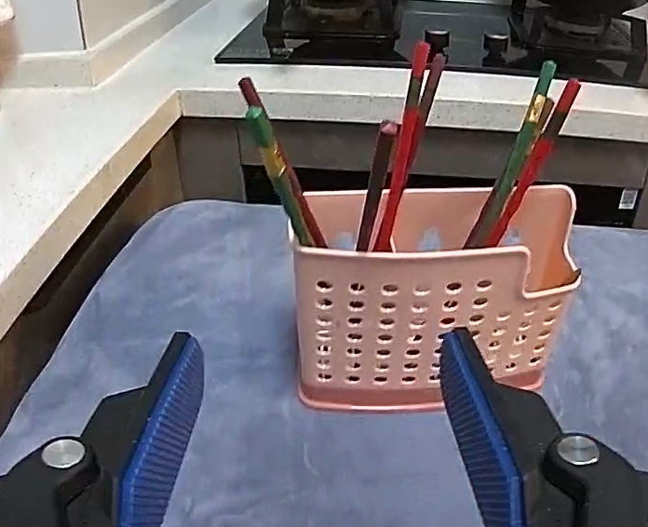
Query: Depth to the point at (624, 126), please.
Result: Roughly 67.7 cm from the viewpoint.
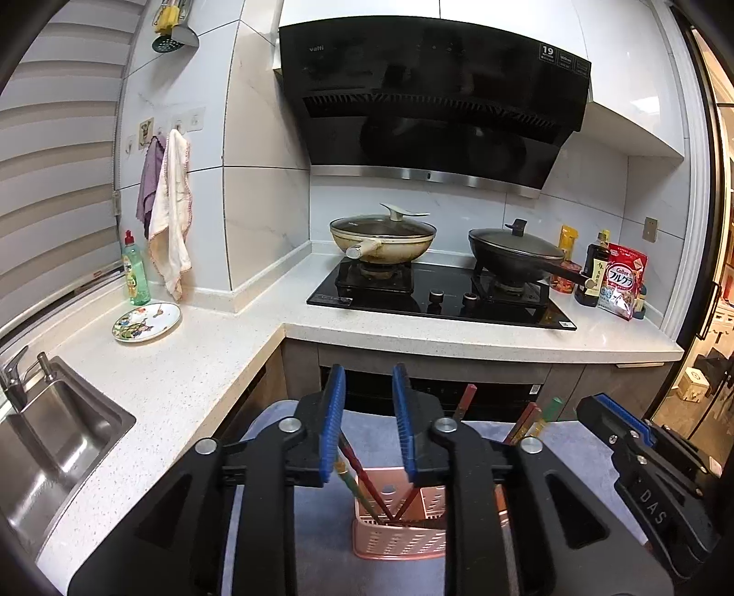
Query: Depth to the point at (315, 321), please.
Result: Roughly 64.3 cm from the viewpoint.
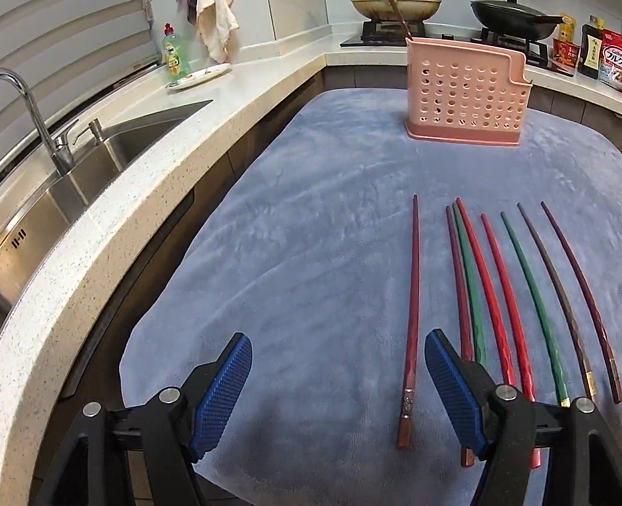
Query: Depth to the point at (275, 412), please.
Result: Roughly 17.9 cm from the viewpoint.
